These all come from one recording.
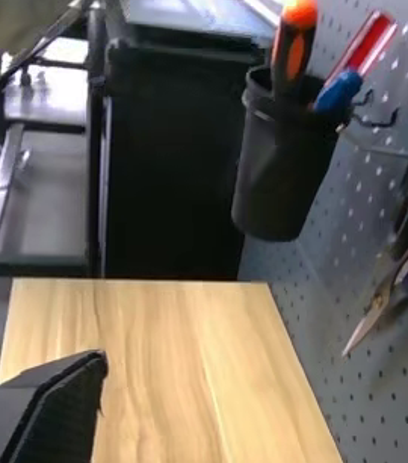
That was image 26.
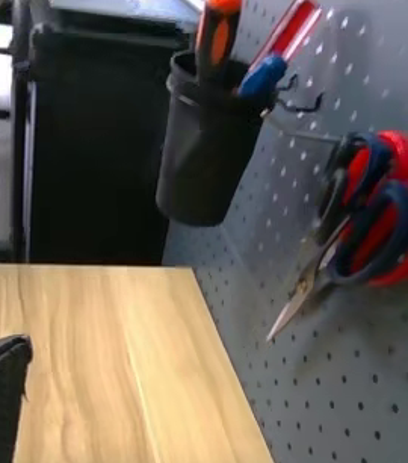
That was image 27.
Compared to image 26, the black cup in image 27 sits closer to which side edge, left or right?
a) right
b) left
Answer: b
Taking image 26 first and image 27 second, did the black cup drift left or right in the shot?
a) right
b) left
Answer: b
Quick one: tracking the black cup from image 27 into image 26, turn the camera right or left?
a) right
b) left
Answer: a
